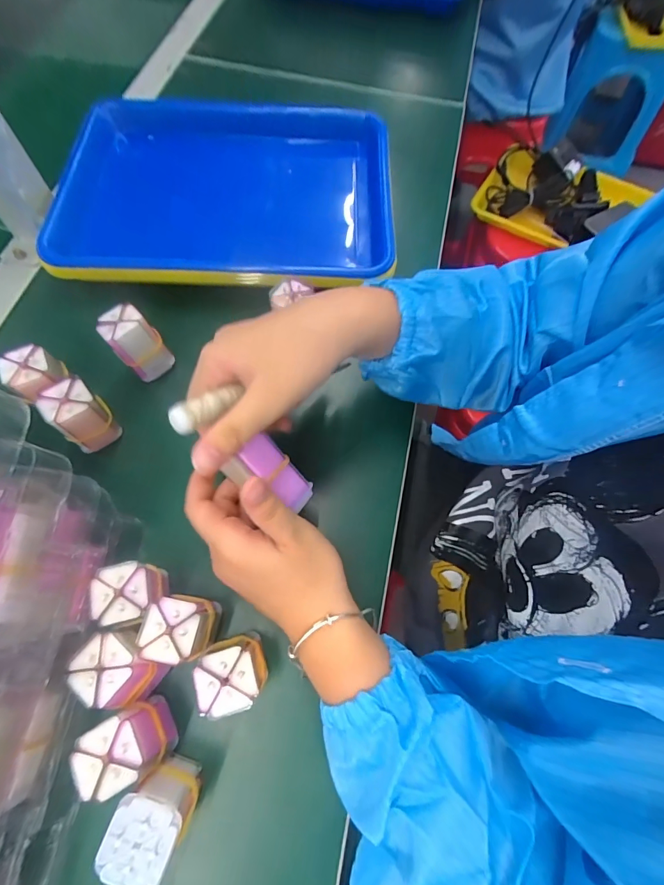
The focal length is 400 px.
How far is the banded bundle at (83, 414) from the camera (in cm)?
30.9
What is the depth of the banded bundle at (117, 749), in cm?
23.5
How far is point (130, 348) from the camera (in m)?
0.32
